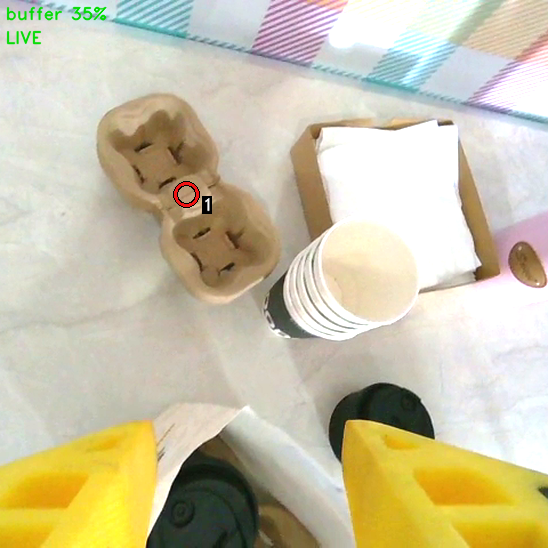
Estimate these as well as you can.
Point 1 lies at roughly 43.4 centimetres from the camera.
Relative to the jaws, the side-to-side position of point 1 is 5.7 centimetres left.
